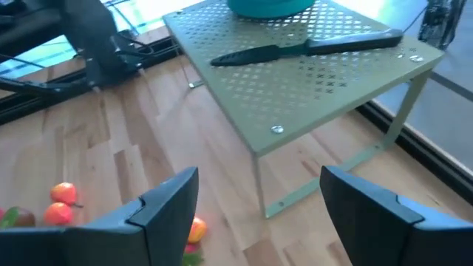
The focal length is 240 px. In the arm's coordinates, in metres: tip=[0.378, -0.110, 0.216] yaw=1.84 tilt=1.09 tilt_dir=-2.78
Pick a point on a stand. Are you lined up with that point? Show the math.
Stand: pixel (310, 81)
Going straight down, the gripper lands: below the image
Offset right in the image ≈ 0.051 m
Offset up in the image ≈ 0.147 m
Image right, in the arm's axes = (cos(yaw), sin(yaw)) = (cos(1.84), sin(1.84)) = (-0.266, 0.964)
Image up, in the arm's axes = (-sin(yaw), cos(yaw)) = (-0.964, -0.266)
Move = offset right · image right + offset up · image up = 0.051 · (-0.266, 0.964) + 0.147 · (-0.964, -0.266) = (-0.155, 0.010) m
Target = tip + move = (0.378, -0.110) + (-0.155, 0.010) = (0.223, -0.100) m
Length of the move = √((-0.155)² + 0.010²) = 0.155 m
Lined up (within 0.02 m)? 0.155 ≥ 0.02, so no
